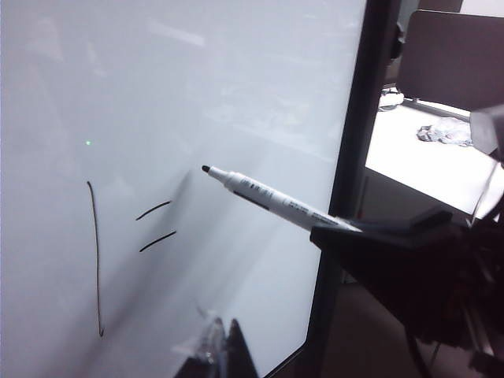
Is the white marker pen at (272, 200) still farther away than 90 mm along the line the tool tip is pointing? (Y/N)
Y

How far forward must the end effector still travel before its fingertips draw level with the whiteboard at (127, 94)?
~145 mm

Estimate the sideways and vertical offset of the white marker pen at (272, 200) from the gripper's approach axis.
Right by 17 mm; down by 42 mm

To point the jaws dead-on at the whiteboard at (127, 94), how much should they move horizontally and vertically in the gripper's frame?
Left by 69 mm; up by 26 mm

